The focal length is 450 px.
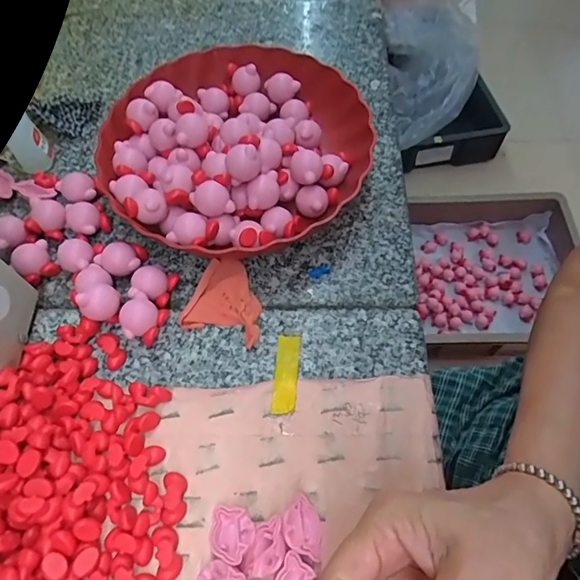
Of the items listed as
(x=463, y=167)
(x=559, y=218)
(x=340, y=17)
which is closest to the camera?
(x=340, y=17)

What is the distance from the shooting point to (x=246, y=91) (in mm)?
478

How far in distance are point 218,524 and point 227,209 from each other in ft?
0.779

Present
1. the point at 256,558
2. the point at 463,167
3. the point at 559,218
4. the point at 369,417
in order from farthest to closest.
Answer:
the point at 463,167 > the point at 559,218 > the point at 369,417 > the point at 256,558

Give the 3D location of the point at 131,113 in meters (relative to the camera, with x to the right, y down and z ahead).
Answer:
(-0.152, -0.169, 0.430)

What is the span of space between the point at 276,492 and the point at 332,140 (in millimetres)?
325

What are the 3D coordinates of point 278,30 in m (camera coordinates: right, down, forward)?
(-0.015, -0.331, 0.572)

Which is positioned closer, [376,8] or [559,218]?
[376,8]

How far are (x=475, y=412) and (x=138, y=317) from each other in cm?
30.4

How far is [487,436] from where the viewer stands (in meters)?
0.372

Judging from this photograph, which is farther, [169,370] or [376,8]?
[376,8]

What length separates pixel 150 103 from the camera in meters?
0.425

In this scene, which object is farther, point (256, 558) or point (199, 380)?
point (199, 380)

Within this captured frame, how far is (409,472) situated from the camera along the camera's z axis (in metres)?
0.307

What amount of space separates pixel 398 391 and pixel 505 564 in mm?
146

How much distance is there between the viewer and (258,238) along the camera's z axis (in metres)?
0.373

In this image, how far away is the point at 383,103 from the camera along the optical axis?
0.492 meters

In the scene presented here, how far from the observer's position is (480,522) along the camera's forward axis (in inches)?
8.16

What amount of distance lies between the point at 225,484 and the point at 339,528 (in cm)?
8.0

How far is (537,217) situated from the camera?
1.245 m

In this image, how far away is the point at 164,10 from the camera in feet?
1.991

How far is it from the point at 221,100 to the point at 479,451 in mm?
414

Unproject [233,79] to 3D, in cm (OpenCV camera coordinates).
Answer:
(-6.0, -22.4, 47.8)
